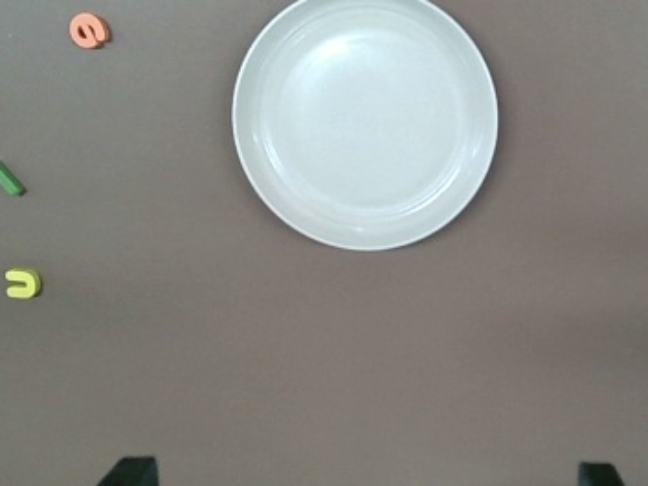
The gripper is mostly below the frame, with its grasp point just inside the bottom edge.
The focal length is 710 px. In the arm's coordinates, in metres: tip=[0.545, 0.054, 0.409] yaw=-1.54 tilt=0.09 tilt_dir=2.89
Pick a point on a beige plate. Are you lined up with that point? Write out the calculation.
Beige plate: pixel (366, 118)
Going straight down, the gripper lands at: (415, 192)
Gap right in the image ~ -0.037 m
Gap up in the image ~ 0.058 m
Image right, in the arm's axes = (cos(yaw), sin(yaw)) = (cos(-1.54), sin(-1.54)) = (0.031, -1.000)
Image up, in the arm's axes = (-sin(yaw), cos(yaw)) = (1.000, 0.031)
Move = gap right * image right + gap up * image up = -0.037 * (0.031, -1.000) + 0.058 * (1.000, 0.031) = (0.057, 0.039) m
Goal = tip + move = (0.545, 0.054) + (0.057, 0.039) = (0.602, 0.093) m
Length of the move = sqrt(0.057**2 + 0.039**2) = 0.069 m
Lined up (within 0.02 m)? 0.069 >= 0.02, so no
